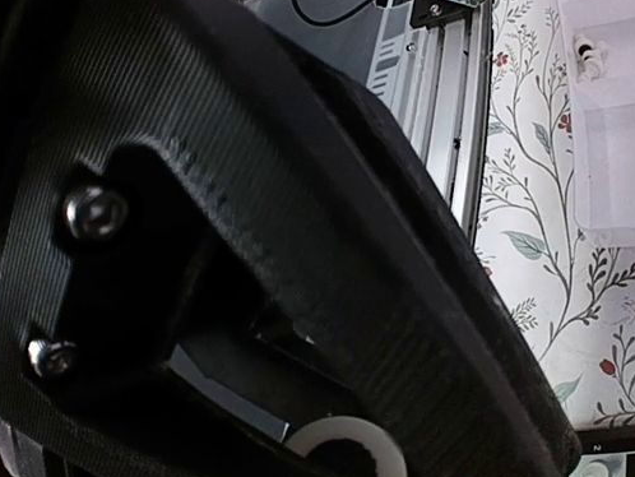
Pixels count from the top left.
Measured from the camera, the spot at (304,8) is 0.59 m away.
The estimated depth of the spot at (440,101) from the camera is 0.35 m.
The picture puts the spot at (476,228) at a depth of 0.29 m.
The camera is separated from the spot at (346,27) by 0.49 m.
